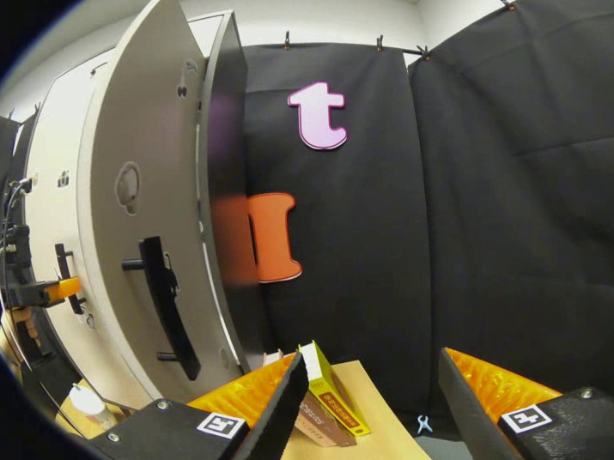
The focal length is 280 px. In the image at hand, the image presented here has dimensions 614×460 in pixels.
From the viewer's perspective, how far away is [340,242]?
1.201 feet

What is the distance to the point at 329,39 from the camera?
392 millimetres

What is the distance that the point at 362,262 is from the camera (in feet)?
1.21

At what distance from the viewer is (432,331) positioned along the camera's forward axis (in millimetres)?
382

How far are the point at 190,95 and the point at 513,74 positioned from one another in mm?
331

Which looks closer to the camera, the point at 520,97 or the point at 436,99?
the point at 520,97

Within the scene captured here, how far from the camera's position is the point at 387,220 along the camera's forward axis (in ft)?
1.22

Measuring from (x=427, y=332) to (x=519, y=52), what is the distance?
18.78 inches

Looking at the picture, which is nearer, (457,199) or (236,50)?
(236,50)

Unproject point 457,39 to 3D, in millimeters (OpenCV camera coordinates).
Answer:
(203, -335, 271)

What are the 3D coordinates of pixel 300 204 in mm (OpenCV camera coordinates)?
(-8, -37, 359)

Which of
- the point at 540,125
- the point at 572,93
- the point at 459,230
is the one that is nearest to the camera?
the point at 572,93

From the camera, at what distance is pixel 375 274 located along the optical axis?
14.62 inches

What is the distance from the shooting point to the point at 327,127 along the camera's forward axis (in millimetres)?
355

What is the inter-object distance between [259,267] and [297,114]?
237mm

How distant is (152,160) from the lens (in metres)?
0.11

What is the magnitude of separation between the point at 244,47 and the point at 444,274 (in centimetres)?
51.3
